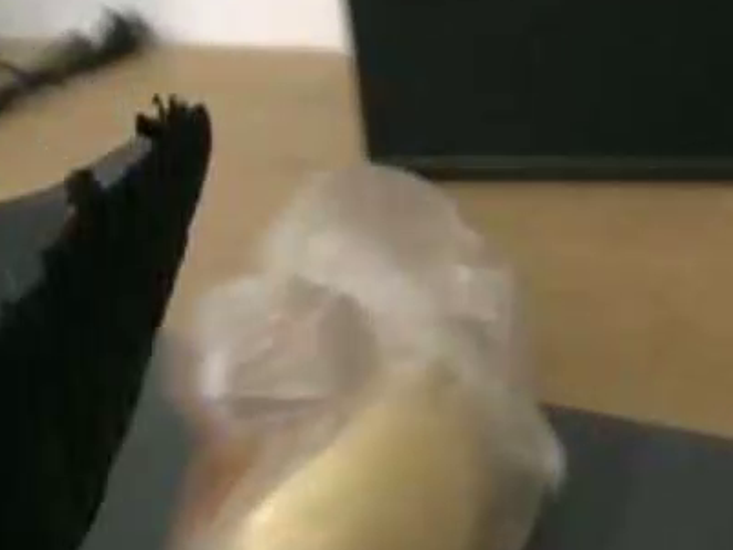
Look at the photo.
Q: what depth is the spot at pixel (119, 21) at
In centimetres, please.
A: I'd say 73.8 centimetres.
Q: Could you estimate how far the spot at pixel (470, 477) is from the camera (centimetres)?
A: Roughly 21.7 centimetres.
Q: How much distance lies between the spot at pixel (470, 477) and the spot at pixel (552, 154), point to point (centimetres)?
A: Just about 21.5 centimetres.
Q: Tell me how far into the scene the spot at pixel (563, 512) sits, measured from the camera. In centimetres, please.
A: 25.6 centimetres, roughly.
Q: Camera distance of the spot at pixel (450, 527) (centimetres)?
A: I'd say 21.5 centimetres.
Q: Estimate how far the spot at pixel (563, 512) lies from the spot at pixel (465, 393) in the physical scene. In centimetres, please.
A: Roughly 5.7 centimetres in a straight line.
Q: Is the spot at pixel (552, 154) or the spot at pixel (127, 538) the nearer one?
A: The closer one is the spot at pixel (127, 538).
